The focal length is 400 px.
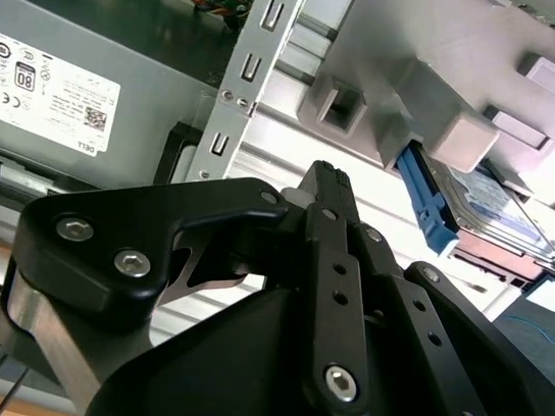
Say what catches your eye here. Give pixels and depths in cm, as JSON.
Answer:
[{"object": "disk", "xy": [496, 202], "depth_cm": 28.0}]

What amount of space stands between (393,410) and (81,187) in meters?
0.20

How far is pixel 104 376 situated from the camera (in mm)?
67

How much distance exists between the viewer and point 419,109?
0.850 ft

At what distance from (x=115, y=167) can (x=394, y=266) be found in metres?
0.16

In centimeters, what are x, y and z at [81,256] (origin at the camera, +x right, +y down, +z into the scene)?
(-3.5, 0.9, 7.3)

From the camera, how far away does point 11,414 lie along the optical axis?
82.7 cm

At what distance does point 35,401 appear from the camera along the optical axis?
0.86m

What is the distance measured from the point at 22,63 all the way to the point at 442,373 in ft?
0.69

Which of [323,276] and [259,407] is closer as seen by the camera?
[259,407]

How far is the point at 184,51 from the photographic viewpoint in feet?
0.69

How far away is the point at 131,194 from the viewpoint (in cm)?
9.3

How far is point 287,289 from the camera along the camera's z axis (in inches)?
3.62

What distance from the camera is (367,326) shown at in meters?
0.09

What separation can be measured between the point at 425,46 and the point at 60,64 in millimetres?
254

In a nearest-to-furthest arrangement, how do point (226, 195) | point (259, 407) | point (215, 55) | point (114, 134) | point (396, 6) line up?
point (259, 407)
point (226, 195)
point (114, 134)
point (215, 55)
point (396, 6)

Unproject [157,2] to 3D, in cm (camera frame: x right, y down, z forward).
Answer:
(-8.2, -14.0, 27.9)

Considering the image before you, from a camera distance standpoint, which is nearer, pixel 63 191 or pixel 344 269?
pixel 344 269
